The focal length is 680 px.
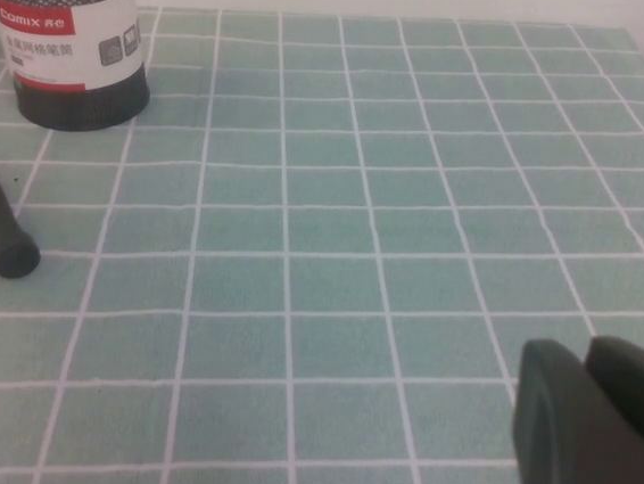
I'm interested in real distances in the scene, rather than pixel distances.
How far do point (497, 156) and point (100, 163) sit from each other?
10.40 inches

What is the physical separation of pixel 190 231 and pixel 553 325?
7.92 inches

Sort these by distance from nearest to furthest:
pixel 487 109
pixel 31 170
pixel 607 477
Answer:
pixel 607 477
pixel 31 170
pixel 487 109

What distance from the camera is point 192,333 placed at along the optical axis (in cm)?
32.3

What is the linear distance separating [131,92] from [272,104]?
102mm

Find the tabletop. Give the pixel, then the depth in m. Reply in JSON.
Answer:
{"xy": [356, 206], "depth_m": 0.417}

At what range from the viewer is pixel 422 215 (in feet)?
1.369

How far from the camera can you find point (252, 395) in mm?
300

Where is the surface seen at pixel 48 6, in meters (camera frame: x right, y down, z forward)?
(-0.156, -0.134, 0.394)

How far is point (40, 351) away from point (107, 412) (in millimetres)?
47

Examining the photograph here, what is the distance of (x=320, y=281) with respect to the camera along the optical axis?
0.361 meters

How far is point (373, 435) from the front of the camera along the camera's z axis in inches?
11.53

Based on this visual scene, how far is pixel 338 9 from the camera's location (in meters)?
0.647

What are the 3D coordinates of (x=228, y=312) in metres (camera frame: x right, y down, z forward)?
(-0.046, 0.035, 0.336)

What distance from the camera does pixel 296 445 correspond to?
0.284 m

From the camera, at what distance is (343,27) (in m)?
0.620

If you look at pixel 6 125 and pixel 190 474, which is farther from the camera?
pixel 6 125

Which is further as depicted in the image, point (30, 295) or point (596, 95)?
point (596, 95)
